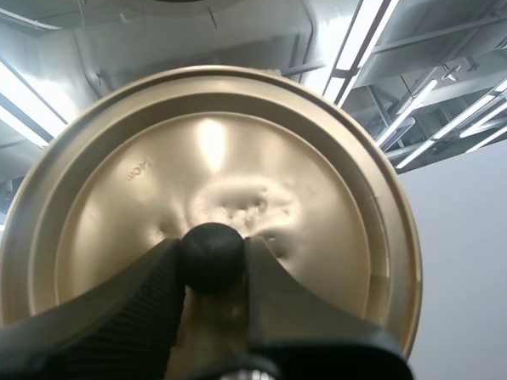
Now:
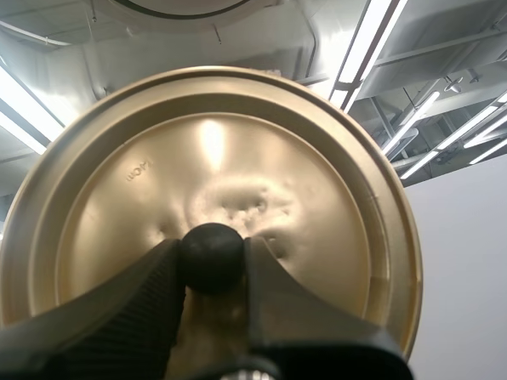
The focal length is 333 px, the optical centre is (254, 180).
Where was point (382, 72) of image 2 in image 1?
[380, 60]
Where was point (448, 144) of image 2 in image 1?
[444, 133]
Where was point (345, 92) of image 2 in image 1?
[342, 79]
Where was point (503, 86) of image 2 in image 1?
[500, 75]
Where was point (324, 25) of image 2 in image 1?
[322, 10]
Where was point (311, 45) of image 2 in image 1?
[309, 31]
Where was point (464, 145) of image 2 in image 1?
[460, 135]
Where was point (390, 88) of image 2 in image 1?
[388, 76]
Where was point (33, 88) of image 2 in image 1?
[23, 73]
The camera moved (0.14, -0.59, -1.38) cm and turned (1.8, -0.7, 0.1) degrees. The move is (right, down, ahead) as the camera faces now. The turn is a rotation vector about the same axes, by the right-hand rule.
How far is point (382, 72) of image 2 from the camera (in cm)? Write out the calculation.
Same point in image 1: (380, 60)
Lens distortion: small
With the camera's turn undone = (380, 60) rotated by (-1.8, 0.7, -0.1) degrees = (383, 71)
Shift in x = 383 − 382 = 1 px, too small to triangulate
Depth ≈ 213.0 cm
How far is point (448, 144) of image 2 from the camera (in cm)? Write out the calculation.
Same point in image 1: (444, 133)
Lens distortion: small
With the camera's turn undone = (444, 133) rotated by (-1.8, 0.7, -0.1) degrees = (449, 143)
Shift in x = 449 − 448 = 1 px, too small to triangulate
Depth ≈ 365.8 cm
